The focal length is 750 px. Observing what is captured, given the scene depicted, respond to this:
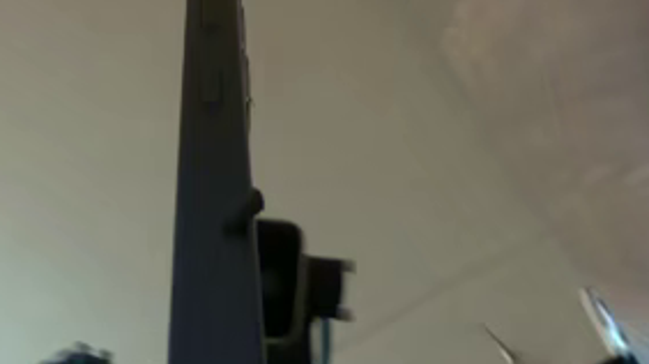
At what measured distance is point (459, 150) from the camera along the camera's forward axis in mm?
827

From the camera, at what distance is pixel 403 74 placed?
32.58 inches

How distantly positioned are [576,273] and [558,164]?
220 mm

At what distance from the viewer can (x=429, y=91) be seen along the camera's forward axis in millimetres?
828

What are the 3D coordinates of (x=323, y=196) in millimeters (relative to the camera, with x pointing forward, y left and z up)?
(823, 4, -18)

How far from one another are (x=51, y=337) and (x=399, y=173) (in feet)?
1.396

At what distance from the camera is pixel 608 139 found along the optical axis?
19.87 inches

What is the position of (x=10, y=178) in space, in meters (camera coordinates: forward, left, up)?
(0.806, 0.352, 0.005)

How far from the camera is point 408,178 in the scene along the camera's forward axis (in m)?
0.826

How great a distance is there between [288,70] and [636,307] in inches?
16.28

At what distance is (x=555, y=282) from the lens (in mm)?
825

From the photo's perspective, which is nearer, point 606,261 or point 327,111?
point 606,261

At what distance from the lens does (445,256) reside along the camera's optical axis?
82.6 centimetres

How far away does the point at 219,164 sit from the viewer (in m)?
0.101

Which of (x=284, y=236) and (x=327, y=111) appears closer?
(x=284, y=236)

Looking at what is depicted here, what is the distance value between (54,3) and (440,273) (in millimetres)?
515

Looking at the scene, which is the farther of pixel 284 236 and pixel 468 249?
pixel 468 249
